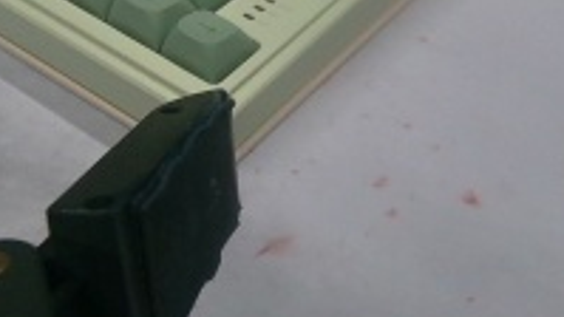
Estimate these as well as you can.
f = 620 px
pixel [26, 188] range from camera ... 0.167 meters.
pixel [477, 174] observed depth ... 0.184 meters.
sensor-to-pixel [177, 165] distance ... 0.081 meters.
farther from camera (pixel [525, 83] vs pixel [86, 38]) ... Pixel [525, 83].
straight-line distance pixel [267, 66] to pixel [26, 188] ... 0.067 meters.
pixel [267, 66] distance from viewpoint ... 0.173 meters.
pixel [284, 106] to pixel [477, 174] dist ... 0.062 meters.
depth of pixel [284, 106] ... 0.186 meters.
